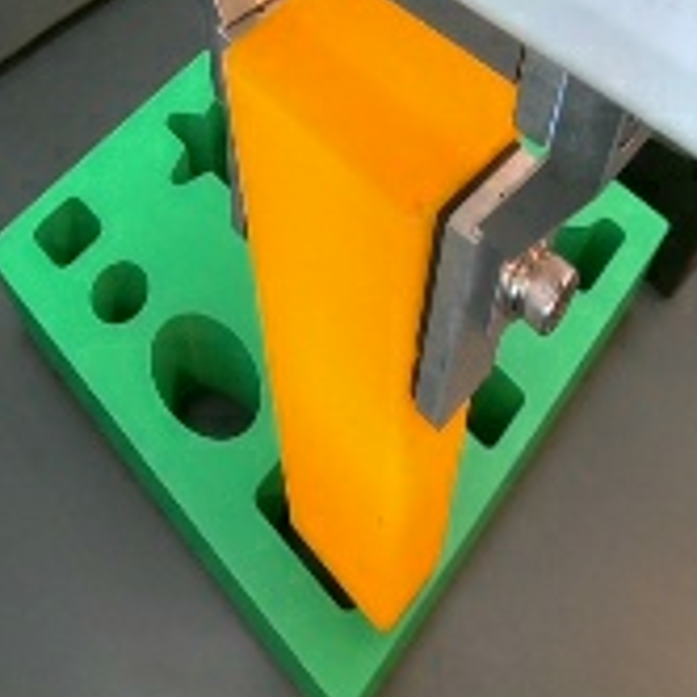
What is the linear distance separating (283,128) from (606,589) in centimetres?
24.0

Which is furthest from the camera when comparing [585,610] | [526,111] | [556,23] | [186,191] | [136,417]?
[186,191]

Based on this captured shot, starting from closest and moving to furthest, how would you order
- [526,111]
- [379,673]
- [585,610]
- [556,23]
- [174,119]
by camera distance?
[556,23] < [526,111] < [379,673] < [585,610] < [174,119]

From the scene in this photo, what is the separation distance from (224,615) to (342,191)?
8.05 inches

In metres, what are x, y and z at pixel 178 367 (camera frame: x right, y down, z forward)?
(-0.081, 0.007, 0.309)

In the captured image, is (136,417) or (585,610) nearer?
(136,417)

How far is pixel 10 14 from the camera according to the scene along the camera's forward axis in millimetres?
420

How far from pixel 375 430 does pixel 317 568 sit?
152mm

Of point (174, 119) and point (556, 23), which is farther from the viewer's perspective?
point (174, 119)

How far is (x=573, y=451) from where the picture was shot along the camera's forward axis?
0.322 m

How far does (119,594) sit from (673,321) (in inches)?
11.70

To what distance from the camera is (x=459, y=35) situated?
1.469 feet

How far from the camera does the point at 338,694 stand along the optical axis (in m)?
0.225

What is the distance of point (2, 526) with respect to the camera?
29.5cm

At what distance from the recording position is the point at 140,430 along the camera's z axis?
26.5 centimetres

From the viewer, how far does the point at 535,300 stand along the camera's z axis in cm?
10.9

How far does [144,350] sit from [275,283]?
0.147 meters

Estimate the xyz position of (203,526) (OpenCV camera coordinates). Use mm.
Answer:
(-56, 52, 249)

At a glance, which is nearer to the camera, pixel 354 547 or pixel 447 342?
pixel 447 342

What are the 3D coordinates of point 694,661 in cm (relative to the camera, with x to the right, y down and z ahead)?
(14.9, 10.1, 28.1)

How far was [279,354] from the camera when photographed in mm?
171

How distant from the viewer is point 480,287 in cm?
11.1

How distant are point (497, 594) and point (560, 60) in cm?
24.0
